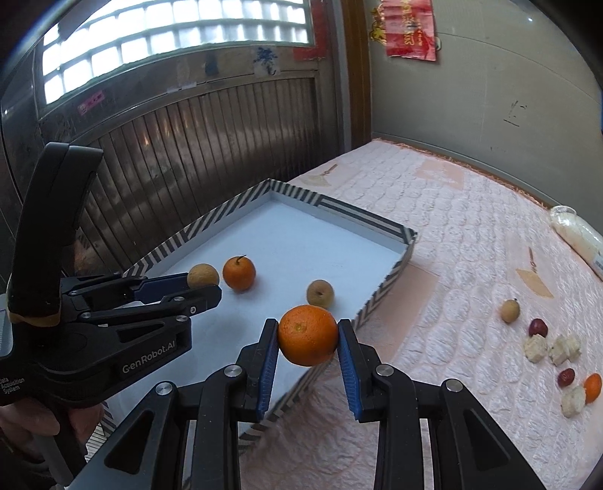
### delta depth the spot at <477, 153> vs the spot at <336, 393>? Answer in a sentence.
The spot at <477, 153> is 13.0 in farther back.

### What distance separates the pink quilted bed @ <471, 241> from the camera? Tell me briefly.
About 9.8 in from the camera.

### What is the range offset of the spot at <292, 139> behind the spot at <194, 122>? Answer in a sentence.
The spot at <292, 139> is farther by 7.9 in.

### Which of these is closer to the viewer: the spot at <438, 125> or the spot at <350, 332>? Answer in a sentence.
The spot at <350, 332> is in front.

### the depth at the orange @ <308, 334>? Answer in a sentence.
Its depth is about 4.2 in.

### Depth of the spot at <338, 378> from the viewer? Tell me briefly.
Roughly 6.3 in.

